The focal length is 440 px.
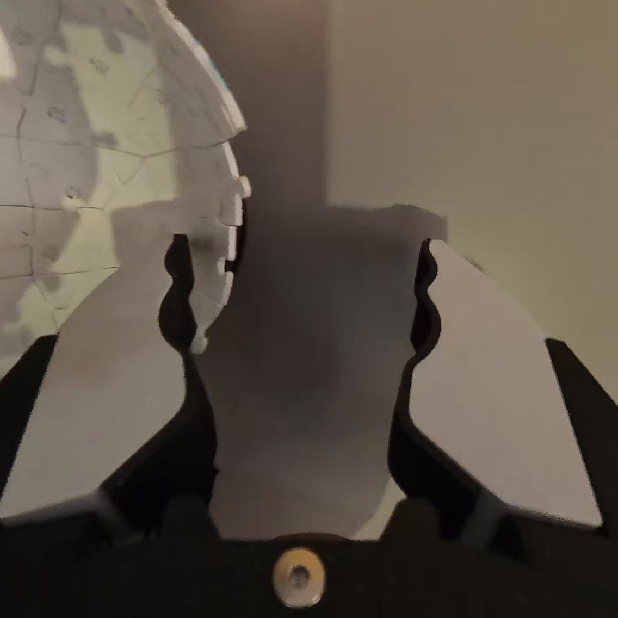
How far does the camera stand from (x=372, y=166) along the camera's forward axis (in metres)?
0.142

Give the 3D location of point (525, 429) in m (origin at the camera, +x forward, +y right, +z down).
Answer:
(0.073, 0.035, 0.019)

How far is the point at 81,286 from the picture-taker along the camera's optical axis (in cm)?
14.2

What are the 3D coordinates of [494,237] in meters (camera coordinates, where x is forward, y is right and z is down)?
(0.144, 0.061, -0.025)

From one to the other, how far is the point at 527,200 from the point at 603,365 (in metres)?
0.062

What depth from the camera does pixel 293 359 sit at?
16.4cm

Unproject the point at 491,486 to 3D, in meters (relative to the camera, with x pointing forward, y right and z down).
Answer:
(0.065, 0.026, 0.024)

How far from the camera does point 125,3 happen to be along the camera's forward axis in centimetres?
7.9

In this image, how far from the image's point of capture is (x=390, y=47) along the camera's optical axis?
0.131m

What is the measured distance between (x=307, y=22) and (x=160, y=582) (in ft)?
0.482

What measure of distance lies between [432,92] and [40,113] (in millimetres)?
114

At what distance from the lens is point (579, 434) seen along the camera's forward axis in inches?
2.84

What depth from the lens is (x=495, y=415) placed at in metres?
0.075

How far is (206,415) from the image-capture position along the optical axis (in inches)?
3.02

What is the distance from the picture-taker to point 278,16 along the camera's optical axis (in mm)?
132
